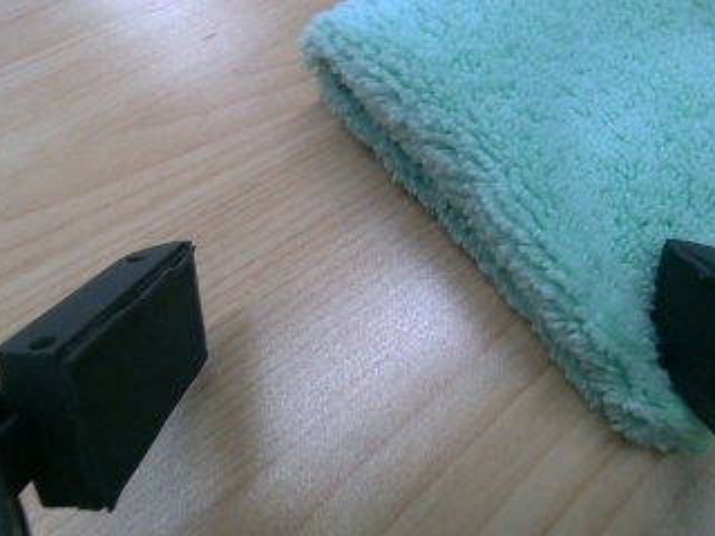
- distance from camera to the spot at column 313, row 318: 10.7 centimetres
- the spot at column 61, row 432-to-spot at column 262, row 458 depth gap: 3.2 centimetres
- the wooden table seen at column 289, row 369 depth (from camera): 10.2 centimetres
- closer one (the spot at column 166, row 273, the spot at column 197, row 217): the spot at column 166, row 273
